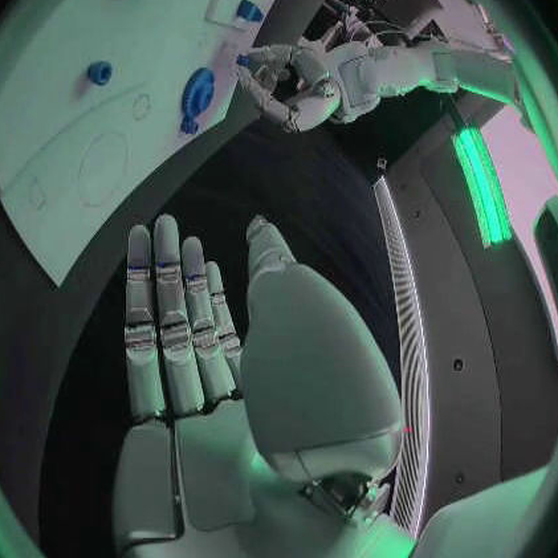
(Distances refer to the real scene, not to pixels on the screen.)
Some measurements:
Going straight from the spot at x=175, y=108 to the spot at x=129, y=168 covers 3.4 inches.
In the comparison between the spot at x=121, y=184 and the spot at x=125, y=135, the closer to the camera is the spot at x=125, y=135.
The spot at x=118, y=191 is at a depth of 5.8 inches.
From the viewpoint of this photo, the spot at x=175, y=108 is 6.6 inches away.
